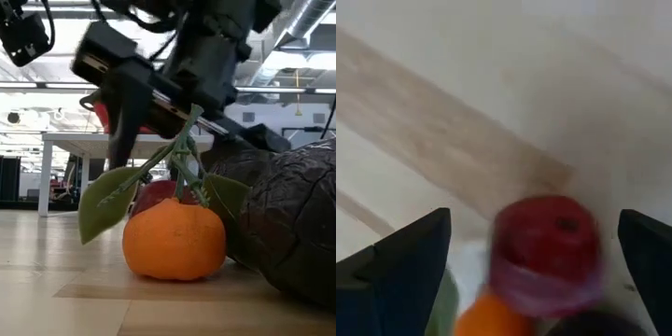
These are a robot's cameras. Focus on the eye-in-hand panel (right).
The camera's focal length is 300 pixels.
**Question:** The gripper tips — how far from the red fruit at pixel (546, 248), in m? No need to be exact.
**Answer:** approx 0.01 meters

